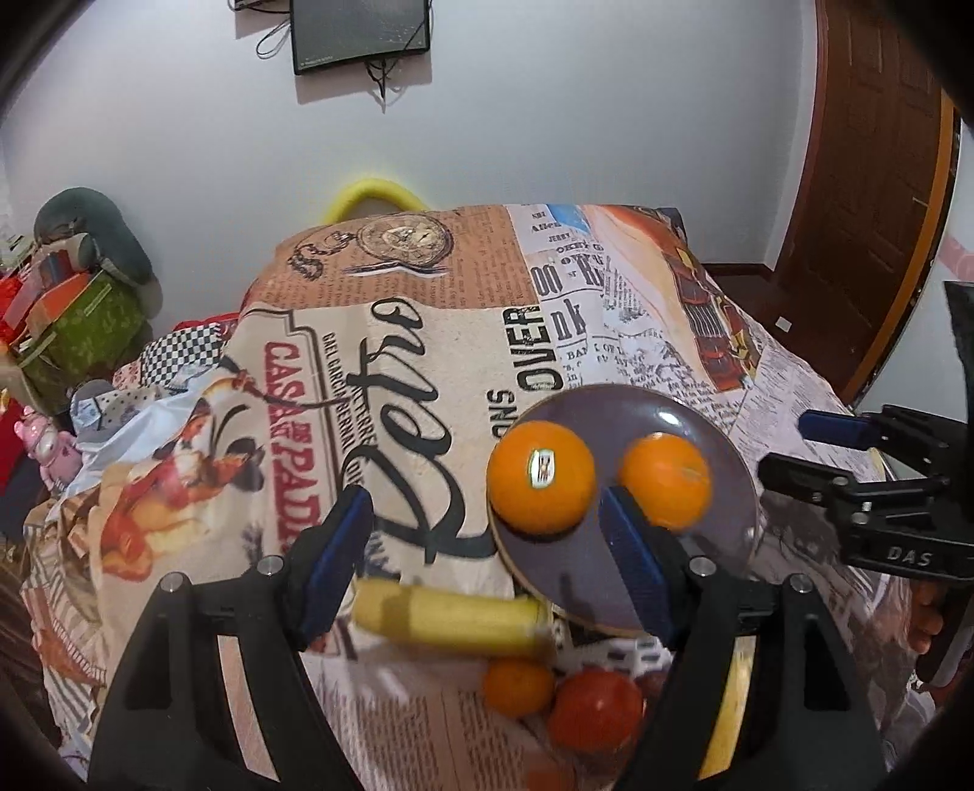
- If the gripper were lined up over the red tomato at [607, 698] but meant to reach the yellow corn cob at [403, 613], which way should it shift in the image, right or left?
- Left.
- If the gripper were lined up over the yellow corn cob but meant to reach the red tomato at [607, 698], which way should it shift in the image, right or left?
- Right.
